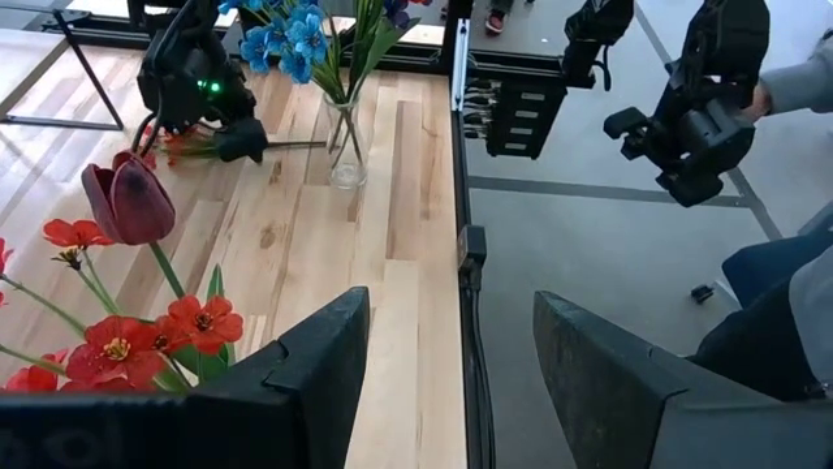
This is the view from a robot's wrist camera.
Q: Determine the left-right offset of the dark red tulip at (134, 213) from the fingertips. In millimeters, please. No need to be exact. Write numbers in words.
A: one hundred fifty-four millimetres left
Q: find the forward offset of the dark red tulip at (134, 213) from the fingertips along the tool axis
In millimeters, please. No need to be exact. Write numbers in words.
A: one hundred five millimetres
